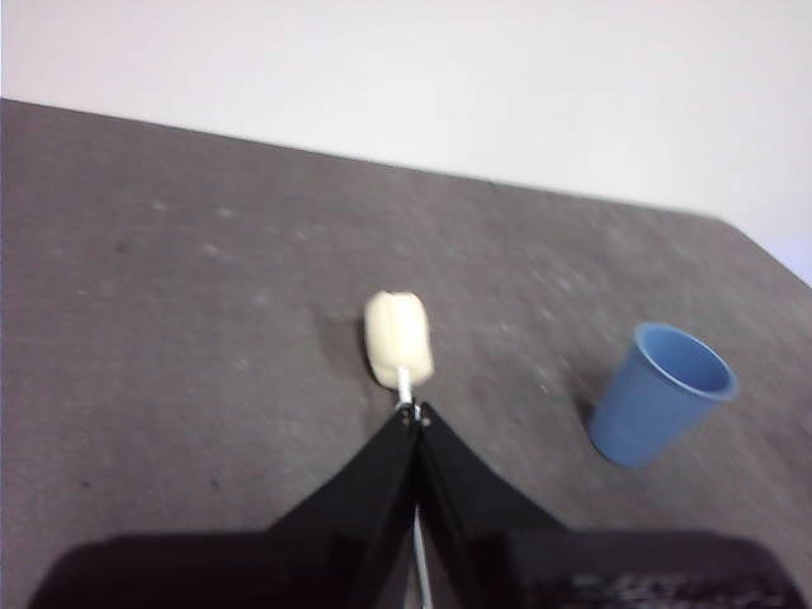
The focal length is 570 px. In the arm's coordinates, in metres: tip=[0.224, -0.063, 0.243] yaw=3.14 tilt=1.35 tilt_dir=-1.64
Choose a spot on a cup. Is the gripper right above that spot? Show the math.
Cup: pixel (662, 395)
Spot straight below the gripper: below the picture
Gap right in the picture ≈ 0.229 m
Gap up in the picture ≈ 0.217 m
Picture right, in the arm's axes = (cos(yaw), sin(yaw)) = (cos(3.14), sin(3.14)) = (-1.000, 0.002)
Picture up, in the arm's axes = (-sin(yaw), cos(yaw)) = (-0.002, -1.000)
Move = gap right × picture right + gap up × picture up = 0.229 × (-1.000, 0.002) + 0.217 × (-0.002, -1.000) = (-0.229, -0.217) m
Goal = tip + move = (0.224, -0.063) + (-0.229, -0.217) = (-0.005, -0.280) m
Distance to move = √((-0.229)² + (-0.217)²) = 0.315 m
Lined up (within 0.02 m)? 0.315 ≥ 0.02, so no
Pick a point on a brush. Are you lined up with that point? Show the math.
Brush: pixel (400, 338)
Spot straight below the gripper: below the picture
Gap right in the picture ≈ 0.042 m
Gap up in the picture ≈ 0.272 m
Picture right, in the arm's axes = (cos(yaw), sin(yaw)) = (cos(3.14), sin(3.14)) = (-1.000, 0.002)
Picture up, in the arm's axes = (-sin(yaw), cos(yaw)) = (-0.002, -1.000)
Move = gap right × picture right + gap up × picture up = 0.042 × (-1.000, 0.002) + 0.272 × (-0.002, -1.000) = (-0.043, -0.272) m
Goal = tip + move = (0.224, -0.063) + (-0.043, -0.272) = (0.181, -0.335) m
Distance to move = √((-0.043)² + (-0.272)²) = 0.275 m
Lined up (within 0.02 m)? 0.275 ≥ 0.02, so no
